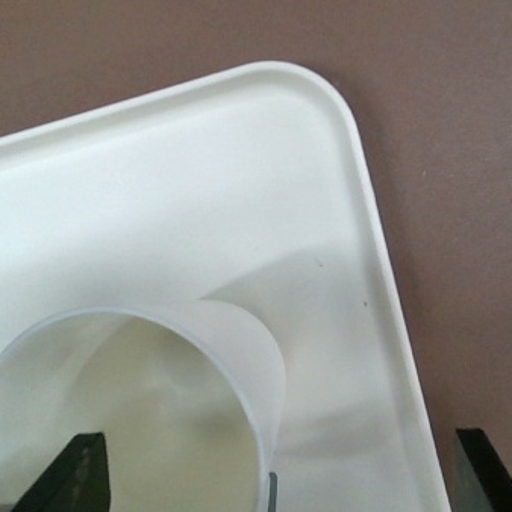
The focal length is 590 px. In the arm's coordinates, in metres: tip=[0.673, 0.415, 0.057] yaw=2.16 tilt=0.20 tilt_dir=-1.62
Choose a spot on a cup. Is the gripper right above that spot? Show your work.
Cup: at (179, 382)
Where the gripper would land: (312, 386)
Error right in the image ≈ -0.050 m
Error up in the image ≈ 0.002 m
Image right, in the arm's axes = (cos(yaw), sin(yaw)) = (cos(2.16), sin(2.16)) = (-0.556, 0.831)
Image up, in the arm's axes = (-sin(yaw), cos(yaw)) = (-0.831, -0.556)
Move = error right × image right + error up × image up = -0.050 × (-0.556, 0.831) + 0.002 × (-0.831, -0.556) = (0.026, -0.043) m
Goal = tip + move = (0.673, 0.415) + (0.026, -0.043) = (0.699, 0.372) m
Length of the move = √(0.026² + (-0.043)²) = 0.050 m
Lined up (within 0.02 m)? 0.050 ≥ 0.02, so no
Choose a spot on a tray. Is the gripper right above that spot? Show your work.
Tray: at (221, 187)
Where the gripper would land: (312, 386)
Error right in the image ≈ -0.034 m
Error up in the image ≈ 0.075 m
Image right, in the arm's axes = (cos(yaw), sin(yaw)) = (cos(2.16), sin(2.16)) = (-0.556, 0.831)
Image up, in the arm's axes = (-sin(yaw), cos(yaw)) = (-0.831, -0.556)
Move = error right × image right + error up × image up = -0.034 × (-0.556, 0.831) + 0.075 × (-0.831, -0.556) = (-0.043, -0.070) m
Goal = tip + move = (0.673, 0.415) + (-0.043, -0.070) = (0.630, 0.345) m
Length of the move = √((-0.043)² + (-0.070)²) = 0.082 m
Lined up (within 0.02 m)? 0.082 ≥ 0.02, so no
